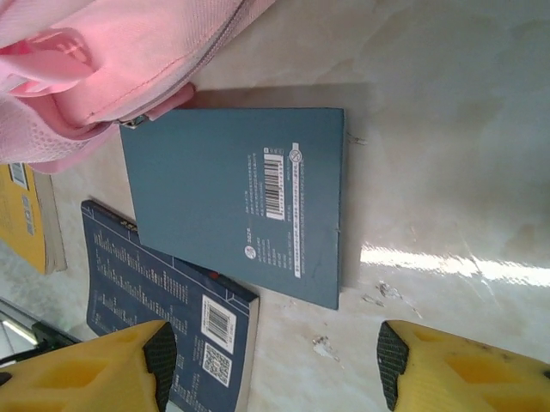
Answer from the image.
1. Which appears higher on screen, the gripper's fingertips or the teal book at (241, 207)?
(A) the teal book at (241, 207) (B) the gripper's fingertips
(A) the teal book at (241, 207)
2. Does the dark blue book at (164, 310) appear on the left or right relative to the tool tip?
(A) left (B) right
(A) left
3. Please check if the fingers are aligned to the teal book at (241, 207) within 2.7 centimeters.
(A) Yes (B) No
(A) Yes
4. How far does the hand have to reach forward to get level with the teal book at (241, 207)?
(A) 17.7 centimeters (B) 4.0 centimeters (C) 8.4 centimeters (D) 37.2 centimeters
(C) 8.4 centimeters
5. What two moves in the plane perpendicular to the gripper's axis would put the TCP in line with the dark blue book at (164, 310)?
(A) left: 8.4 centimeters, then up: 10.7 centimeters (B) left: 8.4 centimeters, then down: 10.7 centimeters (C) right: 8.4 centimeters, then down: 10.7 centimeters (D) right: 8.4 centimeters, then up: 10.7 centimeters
(B) left: 8.4 centimeters, then down: 10.7 centimeters
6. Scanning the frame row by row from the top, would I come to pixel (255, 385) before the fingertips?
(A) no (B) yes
(A) no
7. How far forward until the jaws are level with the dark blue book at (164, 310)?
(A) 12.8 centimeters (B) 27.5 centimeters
(A) 12.8 centimeters
